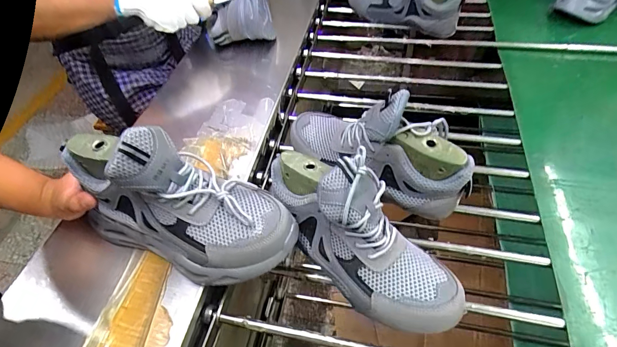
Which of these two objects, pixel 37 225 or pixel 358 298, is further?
pixel 37 225

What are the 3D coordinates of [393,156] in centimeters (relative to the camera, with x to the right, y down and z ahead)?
(10.7, -2.2, 42.6)

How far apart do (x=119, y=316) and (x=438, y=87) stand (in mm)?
643

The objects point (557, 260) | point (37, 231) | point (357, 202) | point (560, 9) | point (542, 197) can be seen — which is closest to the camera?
point (357, 202)

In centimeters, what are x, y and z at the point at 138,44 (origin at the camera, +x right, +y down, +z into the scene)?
(-42.9, -32.4, 85.6)

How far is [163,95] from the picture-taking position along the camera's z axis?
84.4 cm

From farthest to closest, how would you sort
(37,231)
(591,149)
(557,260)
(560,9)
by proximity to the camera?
(37,231)
(560,9)
(591,149)
(557,260)

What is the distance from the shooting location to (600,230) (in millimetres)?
442

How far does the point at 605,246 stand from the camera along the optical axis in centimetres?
42.8

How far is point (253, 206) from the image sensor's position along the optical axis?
37.1 cm

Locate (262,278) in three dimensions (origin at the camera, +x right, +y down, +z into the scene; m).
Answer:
(-0.097, 0.223, 0.722)

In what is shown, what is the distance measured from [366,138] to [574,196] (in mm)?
310

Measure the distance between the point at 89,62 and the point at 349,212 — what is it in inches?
31.29

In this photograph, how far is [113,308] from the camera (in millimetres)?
387

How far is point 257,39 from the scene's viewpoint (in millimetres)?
713

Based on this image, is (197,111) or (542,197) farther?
(197,111)

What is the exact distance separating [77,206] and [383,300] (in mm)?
360

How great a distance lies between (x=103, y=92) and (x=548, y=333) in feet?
3.559

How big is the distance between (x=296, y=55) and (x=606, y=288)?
24.08 inches

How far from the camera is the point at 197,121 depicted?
807 mm

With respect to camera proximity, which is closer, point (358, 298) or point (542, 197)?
point (358, 298)

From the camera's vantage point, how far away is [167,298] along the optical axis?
0.388 meters

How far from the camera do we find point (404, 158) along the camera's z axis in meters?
0.418
